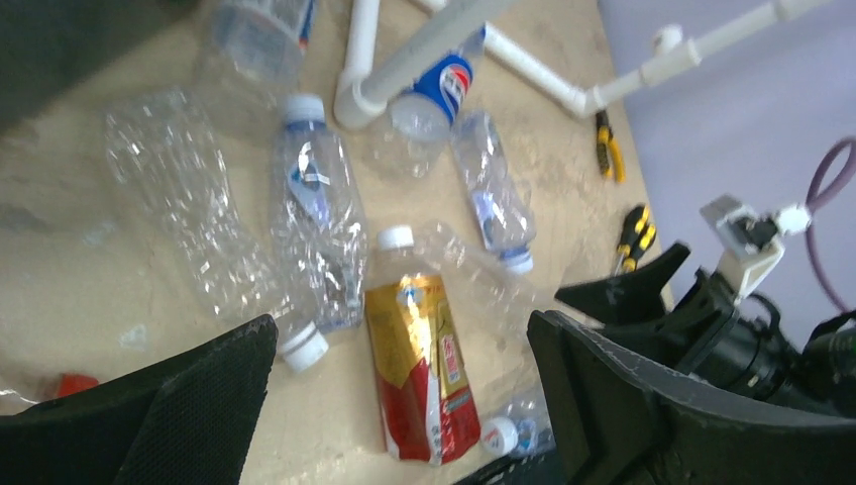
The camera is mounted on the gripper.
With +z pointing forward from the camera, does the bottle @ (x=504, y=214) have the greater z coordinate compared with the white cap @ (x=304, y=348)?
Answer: yes
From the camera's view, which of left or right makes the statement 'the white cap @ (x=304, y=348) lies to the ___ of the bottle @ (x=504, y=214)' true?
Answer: left
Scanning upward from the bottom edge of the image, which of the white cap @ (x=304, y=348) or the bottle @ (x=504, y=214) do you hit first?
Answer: the white cap
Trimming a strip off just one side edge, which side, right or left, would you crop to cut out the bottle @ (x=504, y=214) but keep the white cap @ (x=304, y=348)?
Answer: right
